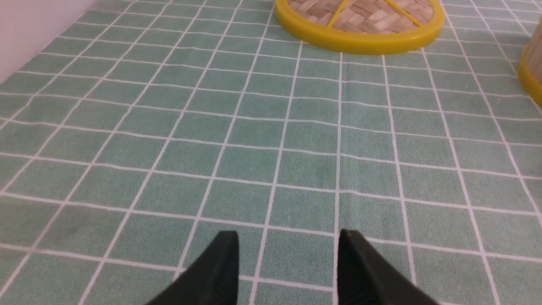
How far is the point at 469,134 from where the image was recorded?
0.34 m

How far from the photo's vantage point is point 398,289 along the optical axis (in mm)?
83

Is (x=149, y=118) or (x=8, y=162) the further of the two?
(x=149, y=118)

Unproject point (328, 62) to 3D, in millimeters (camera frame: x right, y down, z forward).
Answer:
(60, -105, 423)

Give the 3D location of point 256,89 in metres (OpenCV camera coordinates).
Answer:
(-0.017, -0.067, 0.379)

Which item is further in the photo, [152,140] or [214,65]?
[214,65]

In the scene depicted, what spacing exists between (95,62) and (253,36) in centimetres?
18.0

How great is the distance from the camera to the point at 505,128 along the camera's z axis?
0.35 metres

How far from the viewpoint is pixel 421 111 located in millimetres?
361

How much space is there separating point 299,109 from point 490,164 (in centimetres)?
16.6

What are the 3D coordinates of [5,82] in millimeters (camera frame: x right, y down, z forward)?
(-260, -72, 372)

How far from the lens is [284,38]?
1.512 feet

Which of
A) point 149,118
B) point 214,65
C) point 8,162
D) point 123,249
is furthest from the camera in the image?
point 214,65

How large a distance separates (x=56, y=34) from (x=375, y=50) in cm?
37.3

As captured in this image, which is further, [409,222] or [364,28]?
[364,28]

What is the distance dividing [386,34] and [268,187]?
0.853ft

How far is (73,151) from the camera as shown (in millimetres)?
303

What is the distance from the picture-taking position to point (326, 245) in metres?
0.25

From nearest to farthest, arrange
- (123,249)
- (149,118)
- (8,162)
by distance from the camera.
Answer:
(123,249)
(8,162)
(149,118)

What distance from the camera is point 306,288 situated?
0.734 ft

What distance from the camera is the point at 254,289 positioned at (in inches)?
8.73

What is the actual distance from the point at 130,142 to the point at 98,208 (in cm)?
7.0

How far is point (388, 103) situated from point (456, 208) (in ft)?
0.43
